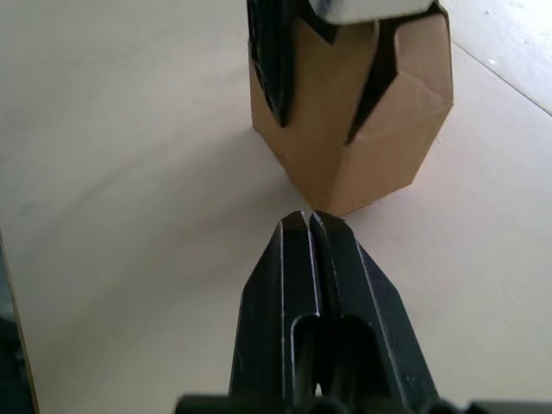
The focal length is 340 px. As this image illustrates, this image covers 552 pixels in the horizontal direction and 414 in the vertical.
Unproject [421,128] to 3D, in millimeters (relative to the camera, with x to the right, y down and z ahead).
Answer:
(68, -36, 159)

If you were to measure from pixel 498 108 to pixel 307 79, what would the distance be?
0.178m

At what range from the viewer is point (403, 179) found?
188mm

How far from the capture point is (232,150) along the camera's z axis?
9.09 inches

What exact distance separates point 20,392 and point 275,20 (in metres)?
0.207

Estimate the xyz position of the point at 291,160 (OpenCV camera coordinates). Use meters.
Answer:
(0.010, -0.027, 0.209)

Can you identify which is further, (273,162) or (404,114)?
(273,162)

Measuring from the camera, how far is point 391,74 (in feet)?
0.436

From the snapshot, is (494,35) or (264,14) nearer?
(264,14)

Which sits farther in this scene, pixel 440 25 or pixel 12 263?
pixel 12 263

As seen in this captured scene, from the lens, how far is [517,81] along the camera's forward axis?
26.4 cm

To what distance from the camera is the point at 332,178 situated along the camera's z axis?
0.173 m

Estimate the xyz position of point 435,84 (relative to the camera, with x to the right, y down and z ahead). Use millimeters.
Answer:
(69, -52, 145)

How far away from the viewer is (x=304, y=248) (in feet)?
0.243

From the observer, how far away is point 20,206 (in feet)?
0.696

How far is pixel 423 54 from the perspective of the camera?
0.134 meters

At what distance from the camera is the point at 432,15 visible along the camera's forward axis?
0.421 feet

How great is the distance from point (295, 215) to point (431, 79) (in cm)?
9.9

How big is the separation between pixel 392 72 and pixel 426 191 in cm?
10.6

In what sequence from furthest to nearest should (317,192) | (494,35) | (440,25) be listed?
(494,35)
(317,192)
(440,25)

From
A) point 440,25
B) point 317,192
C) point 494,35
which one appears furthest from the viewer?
point 494,35

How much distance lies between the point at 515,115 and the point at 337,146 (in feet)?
0.576
